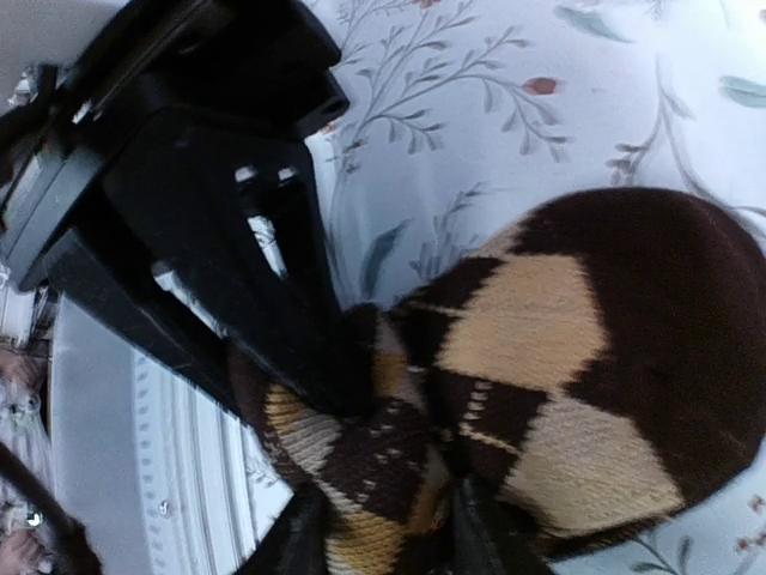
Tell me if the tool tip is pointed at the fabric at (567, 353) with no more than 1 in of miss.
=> No
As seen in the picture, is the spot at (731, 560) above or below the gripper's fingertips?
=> Below
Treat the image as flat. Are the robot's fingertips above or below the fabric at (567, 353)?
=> Below
